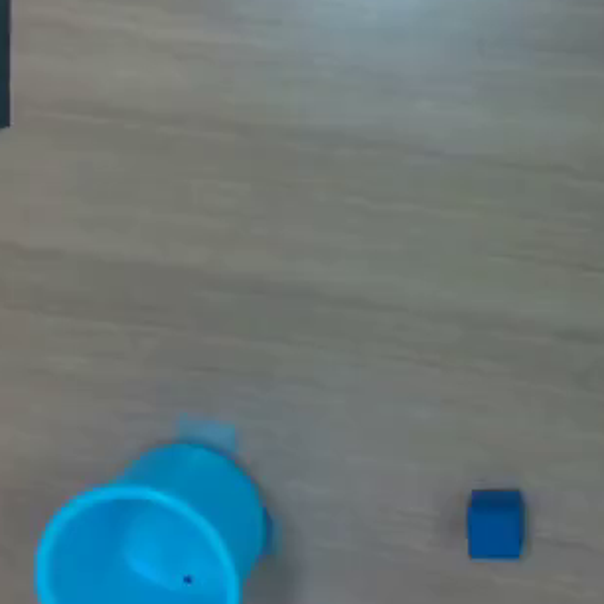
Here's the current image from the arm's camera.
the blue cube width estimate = 0.027 metres
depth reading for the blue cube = 0.588 metres
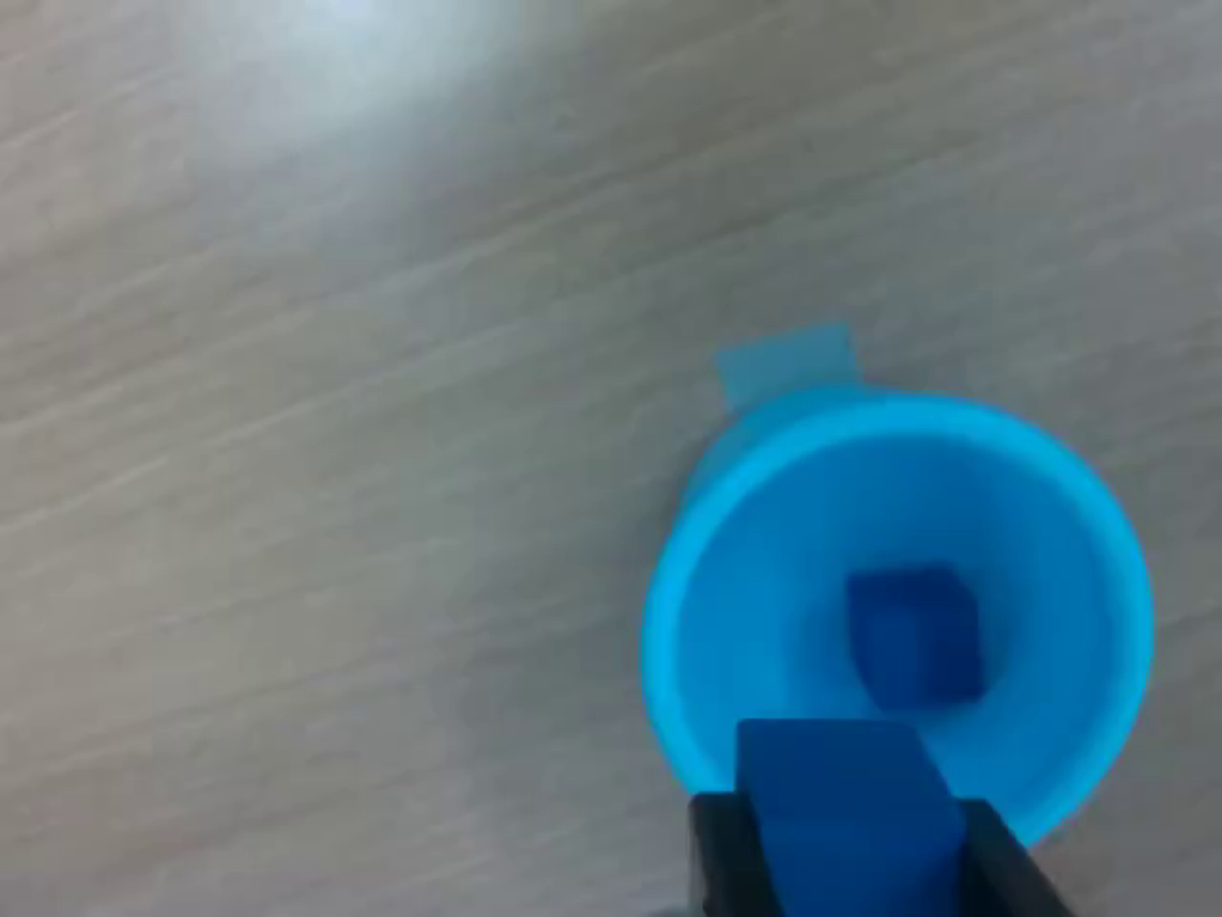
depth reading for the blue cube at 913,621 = 0.274 metres
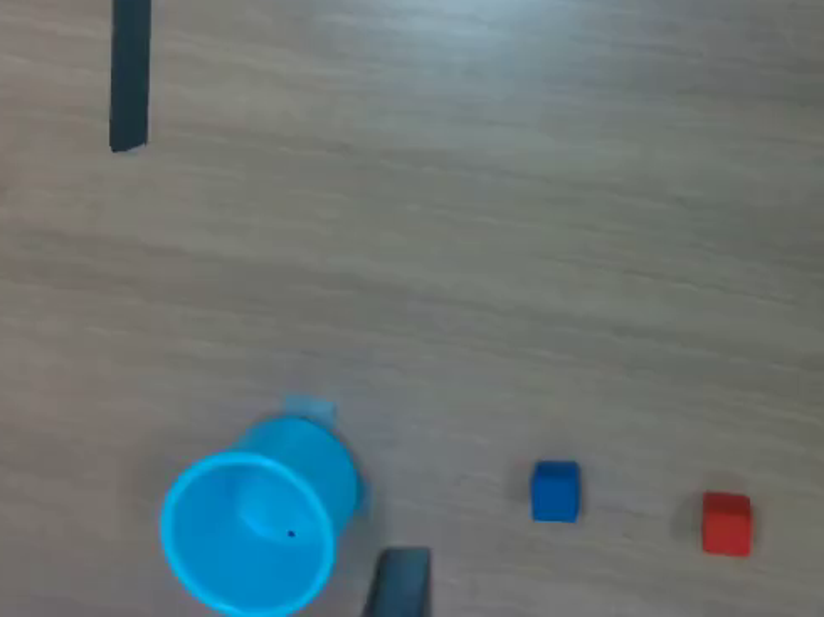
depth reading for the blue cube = 0.588 metres
